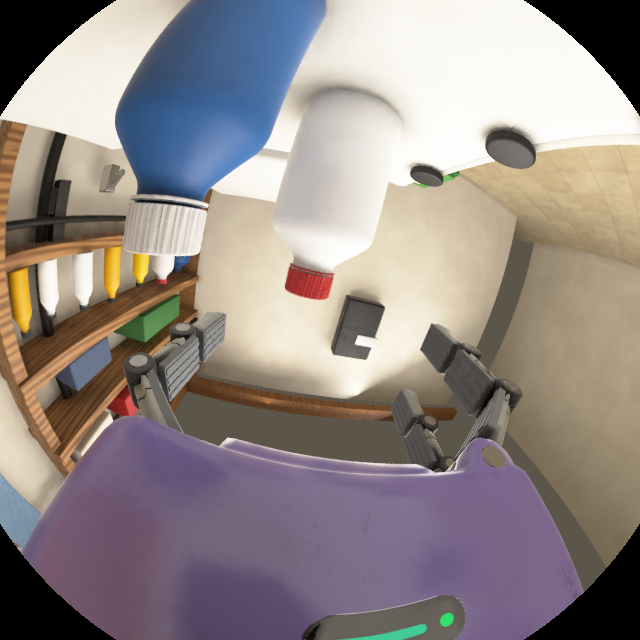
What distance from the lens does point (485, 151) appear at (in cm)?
15.3

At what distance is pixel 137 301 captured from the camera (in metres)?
1.006

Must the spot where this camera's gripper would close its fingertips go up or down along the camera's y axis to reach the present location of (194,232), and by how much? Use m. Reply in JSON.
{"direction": "up", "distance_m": 0.060}

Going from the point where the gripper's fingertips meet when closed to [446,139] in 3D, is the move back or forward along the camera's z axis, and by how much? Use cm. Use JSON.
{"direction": "forward", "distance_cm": 2.3}

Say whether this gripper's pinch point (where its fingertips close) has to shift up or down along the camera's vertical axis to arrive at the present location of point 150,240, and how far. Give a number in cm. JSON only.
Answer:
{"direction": "up", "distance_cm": 5.3}

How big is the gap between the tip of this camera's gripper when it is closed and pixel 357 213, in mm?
122

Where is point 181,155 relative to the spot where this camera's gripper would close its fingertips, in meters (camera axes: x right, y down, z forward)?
(-0.054, -0.084, -0.085)

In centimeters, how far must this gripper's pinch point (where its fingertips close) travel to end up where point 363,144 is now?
17.7

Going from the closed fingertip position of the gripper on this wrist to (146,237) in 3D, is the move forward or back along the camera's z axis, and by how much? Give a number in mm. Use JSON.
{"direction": "back", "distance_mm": 74}

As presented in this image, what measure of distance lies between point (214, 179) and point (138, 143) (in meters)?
0.041

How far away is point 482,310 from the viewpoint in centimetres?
226.0

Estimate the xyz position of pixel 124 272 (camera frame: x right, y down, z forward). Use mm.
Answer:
(-1215, -295, 1034)

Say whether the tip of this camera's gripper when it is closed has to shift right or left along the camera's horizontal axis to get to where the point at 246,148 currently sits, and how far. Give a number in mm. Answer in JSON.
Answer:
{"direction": "left", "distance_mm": 33}

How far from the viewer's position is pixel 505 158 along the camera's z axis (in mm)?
130

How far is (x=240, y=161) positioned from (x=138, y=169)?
4.9 cm

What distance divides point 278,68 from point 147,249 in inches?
3.84

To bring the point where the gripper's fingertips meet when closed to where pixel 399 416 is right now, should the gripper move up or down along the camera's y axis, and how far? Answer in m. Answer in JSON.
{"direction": "down", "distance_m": 0.048}

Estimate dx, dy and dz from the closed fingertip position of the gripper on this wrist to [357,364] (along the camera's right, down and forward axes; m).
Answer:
(0.386, 0.439, 2.159)

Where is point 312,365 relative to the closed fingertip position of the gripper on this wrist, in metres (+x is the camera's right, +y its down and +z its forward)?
(-0.076, 0.435, 2.108)

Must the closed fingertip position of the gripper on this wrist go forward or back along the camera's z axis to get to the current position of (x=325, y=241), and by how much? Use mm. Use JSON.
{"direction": "forward", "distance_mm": 46}
